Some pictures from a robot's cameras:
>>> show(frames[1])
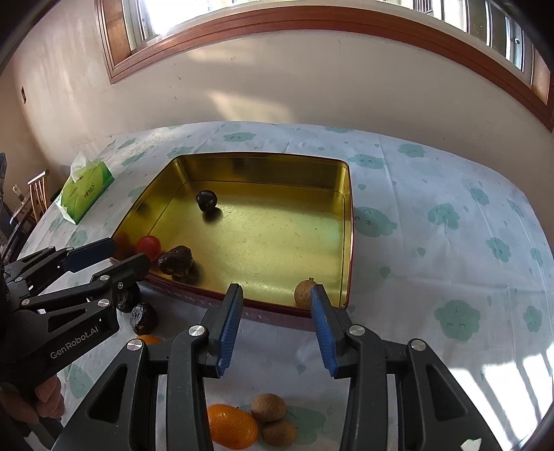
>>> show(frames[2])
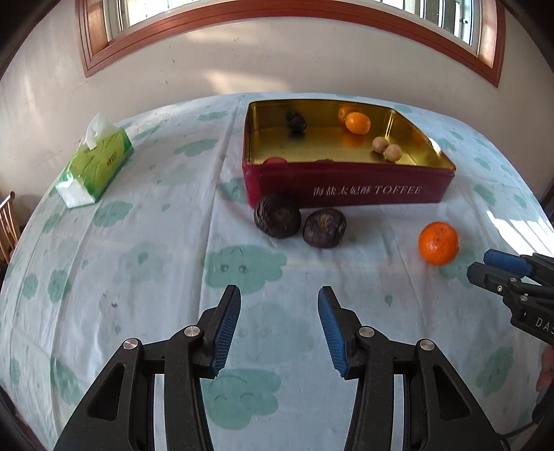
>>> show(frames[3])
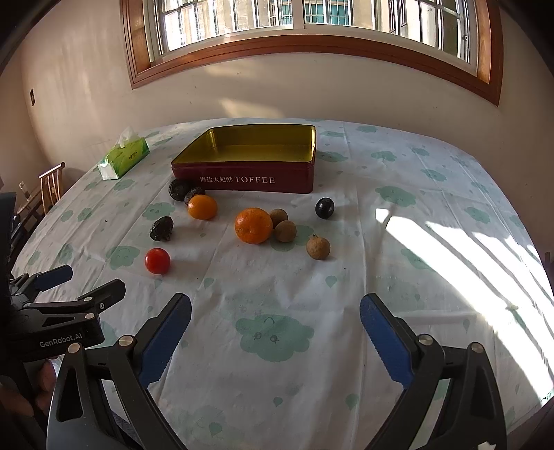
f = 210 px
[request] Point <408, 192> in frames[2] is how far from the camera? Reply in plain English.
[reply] I'd say 19.0 cm.
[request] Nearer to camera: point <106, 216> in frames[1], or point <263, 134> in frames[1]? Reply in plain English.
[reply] Point <106, 216> in frames[1].
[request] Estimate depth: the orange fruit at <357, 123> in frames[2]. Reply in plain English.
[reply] 27.2 cm from the camera.
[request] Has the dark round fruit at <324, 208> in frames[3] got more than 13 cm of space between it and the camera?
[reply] yes
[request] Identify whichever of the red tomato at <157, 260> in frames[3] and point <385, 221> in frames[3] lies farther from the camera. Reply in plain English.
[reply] Point <385, 221> in frames[3] is deeper.
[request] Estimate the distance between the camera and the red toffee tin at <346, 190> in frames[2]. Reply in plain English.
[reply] 18.3 cm or so.
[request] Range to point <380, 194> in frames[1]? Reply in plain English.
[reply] It's 25.8 cm away.
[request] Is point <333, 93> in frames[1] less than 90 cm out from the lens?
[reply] yes
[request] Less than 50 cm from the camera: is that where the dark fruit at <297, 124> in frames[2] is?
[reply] yes
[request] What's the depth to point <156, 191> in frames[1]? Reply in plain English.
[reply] 24.4 cm.
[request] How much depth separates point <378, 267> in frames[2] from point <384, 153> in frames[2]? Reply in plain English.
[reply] 9.8 cm behind.
